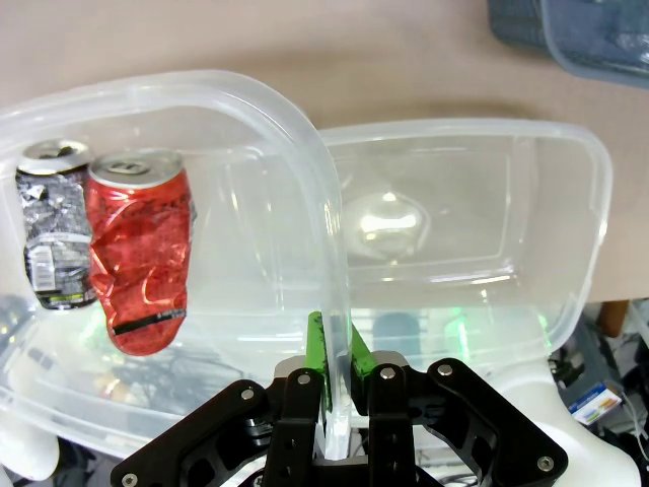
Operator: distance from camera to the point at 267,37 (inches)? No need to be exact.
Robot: 10 inches
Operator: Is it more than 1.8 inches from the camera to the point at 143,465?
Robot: yes
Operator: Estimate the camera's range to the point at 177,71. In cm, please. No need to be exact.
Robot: 28 centimeters
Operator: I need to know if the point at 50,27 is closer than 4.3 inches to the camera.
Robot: no
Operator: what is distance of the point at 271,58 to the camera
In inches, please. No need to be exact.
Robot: 11 inches
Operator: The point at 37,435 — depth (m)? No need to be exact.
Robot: 0.42 meters
